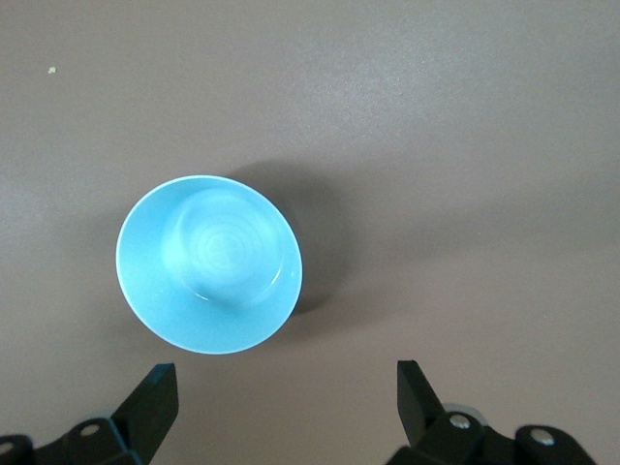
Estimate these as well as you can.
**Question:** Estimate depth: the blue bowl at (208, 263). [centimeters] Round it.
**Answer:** Approximately 29 centimeters.

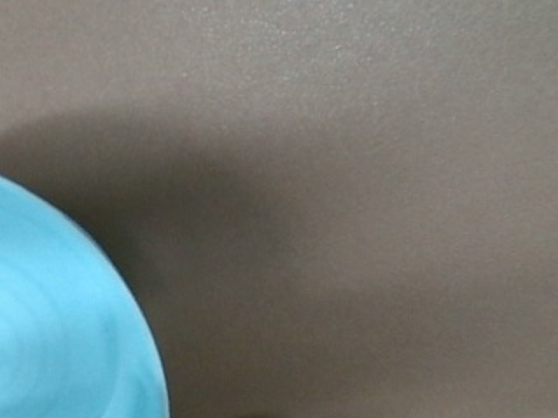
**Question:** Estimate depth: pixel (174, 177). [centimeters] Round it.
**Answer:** Approximately 18 centimeters.

